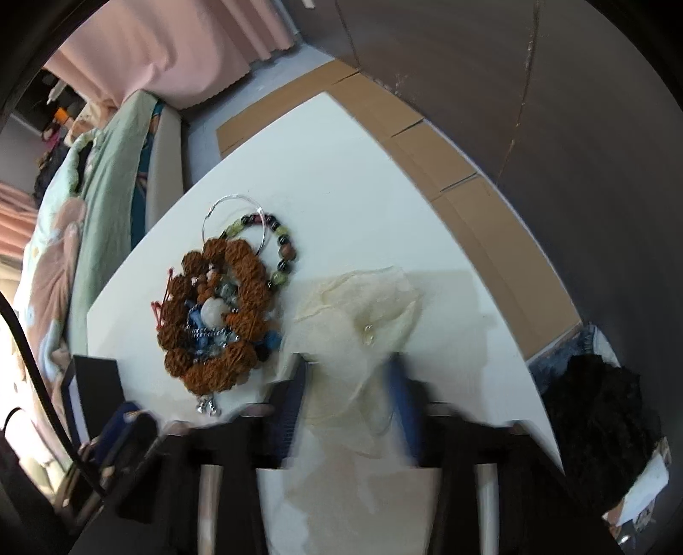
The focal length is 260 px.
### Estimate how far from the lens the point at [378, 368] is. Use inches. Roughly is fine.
5 inches

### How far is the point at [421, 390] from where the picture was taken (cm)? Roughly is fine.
9 centimeters

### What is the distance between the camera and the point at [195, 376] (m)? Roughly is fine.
0.12 meters

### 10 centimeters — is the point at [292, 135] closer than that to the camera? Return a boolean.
False

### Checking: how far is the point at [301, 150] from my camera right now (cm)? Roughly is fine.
17 centimeters

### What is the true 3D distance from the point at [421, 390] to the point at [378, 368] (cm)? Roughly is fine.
3 centimeters

